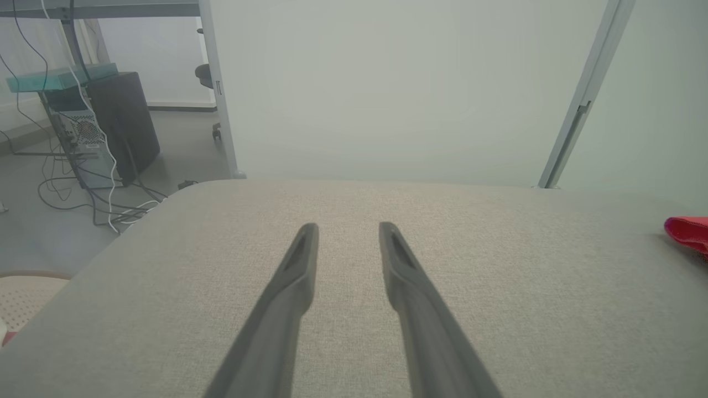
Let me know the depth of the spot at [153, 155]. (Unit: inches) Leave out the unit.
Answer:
66.9
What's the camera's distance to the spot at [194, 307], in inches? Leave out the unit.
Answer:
10.6
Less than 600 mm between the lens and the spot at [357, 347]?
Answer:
yes
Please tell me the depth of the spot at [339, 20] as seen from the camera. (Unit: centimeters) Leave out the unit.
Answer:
67.7
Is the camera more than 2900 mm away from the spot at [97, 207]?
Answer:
no
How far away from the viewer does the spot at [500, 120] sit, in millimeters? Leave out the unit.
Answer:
781
